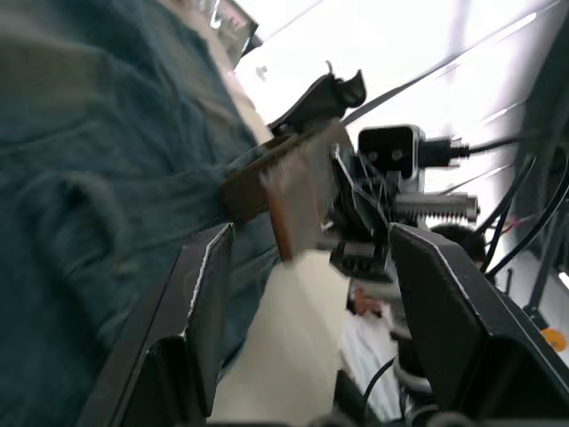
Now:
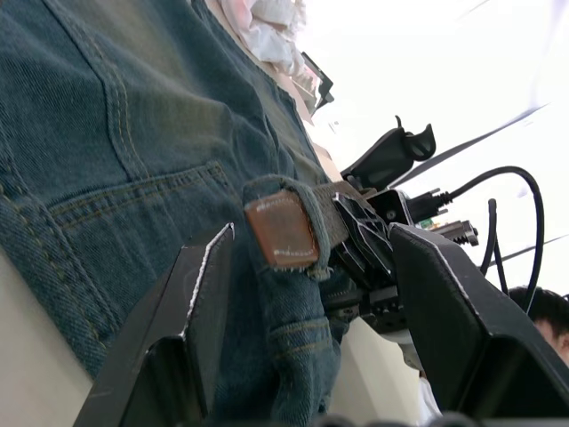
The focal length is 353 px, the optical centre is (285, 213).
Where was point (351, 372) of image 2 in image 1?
[264, 331]
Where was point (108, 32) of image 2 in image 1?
out of view
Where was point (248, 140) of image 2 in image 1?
[138, 94]
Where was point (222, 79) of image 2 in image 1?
[100, 19]
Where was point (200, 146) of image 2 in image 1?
[65, 104]
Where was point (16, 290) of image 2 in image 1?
out of view
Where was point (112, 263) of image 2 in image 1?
out of view
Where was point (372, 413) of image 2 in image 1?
[286, 366]
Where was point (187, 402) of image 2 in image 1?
on the gripper
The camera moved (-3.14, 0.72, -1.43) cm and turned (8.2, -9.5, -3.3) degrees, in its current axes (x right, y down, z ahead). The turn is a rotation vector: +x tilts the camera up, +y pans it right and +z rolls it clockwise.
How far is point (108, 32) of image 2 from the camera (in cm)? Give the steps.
Same point in image 1: out of view, so can't triangulate
Depth ≈ 21.1 cm
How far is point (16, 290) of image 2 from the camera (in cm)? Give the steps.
Same point in image 1: out of view, so can't triangulate
Depth ≈ 9.9 cm
